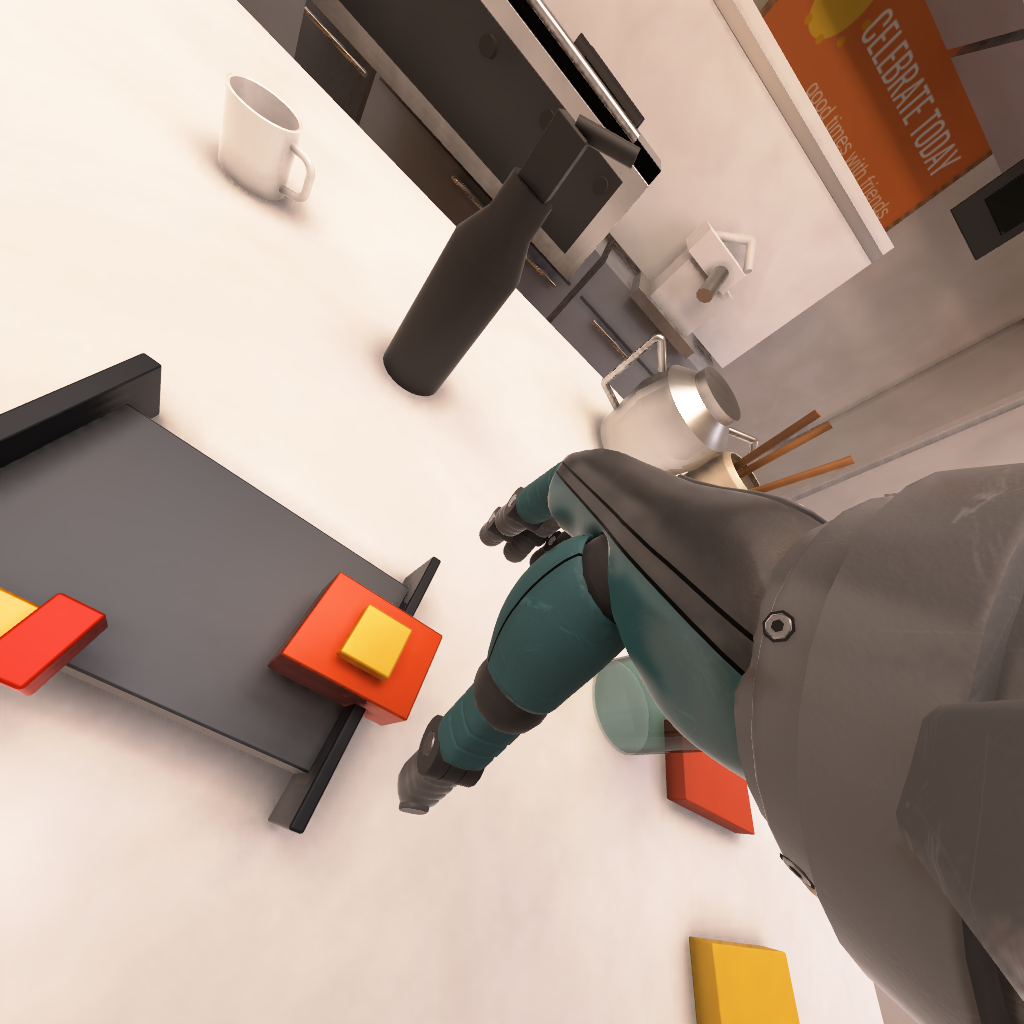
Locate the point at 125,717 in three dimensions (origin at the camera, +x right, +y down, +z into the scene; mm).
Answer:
(-254, 135, 259)

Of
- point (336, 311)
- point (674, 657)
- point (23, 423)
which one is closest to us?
point (674, 657)

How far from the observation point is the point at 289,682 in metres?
0.290

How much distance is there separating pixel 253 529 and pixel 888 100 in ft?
10.481

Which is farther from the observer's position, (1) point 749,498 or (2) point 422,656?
(2) point 422,656

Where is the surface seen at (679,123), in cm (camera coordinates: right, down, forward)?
(67.8, -157.4, 159.7)

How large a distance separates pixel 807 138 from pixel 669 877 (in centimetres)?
236.9

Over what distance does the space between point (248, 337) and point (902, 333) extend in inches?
142.71

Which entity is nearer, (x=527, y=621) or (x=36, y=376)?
(x=527, y=621)

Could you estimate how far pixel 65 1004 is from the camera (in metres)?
0.203

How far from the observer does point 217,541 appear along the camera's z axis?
0.301m

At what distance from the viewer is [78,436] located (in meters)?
0.277

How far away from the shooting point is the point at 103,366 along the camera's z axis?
34.2cm

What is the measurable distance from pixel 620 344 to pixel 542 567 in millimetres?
2139

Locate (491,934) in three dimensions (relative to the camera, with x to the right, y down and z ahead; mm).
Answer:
(-17, 357, 333)

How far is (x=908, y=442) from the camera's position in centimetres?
229.3

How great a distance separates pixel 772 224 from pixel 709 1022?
7.907ft

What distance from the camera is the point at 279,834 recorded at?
28.0 cm

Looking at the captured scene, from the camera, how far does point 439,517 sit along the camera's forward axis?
49.8 cm

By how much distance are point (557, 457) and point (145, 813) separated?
2.133 feet

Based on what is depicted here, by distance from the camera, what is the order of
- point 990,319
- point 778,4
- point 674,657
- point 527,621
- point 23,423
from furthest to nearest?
point 990,319, point 778,4, point 23,423, point 527,621, point 674,657

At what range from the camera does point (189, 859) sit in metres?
0.250

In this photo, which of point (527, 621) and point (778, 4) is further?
point (778, 4)
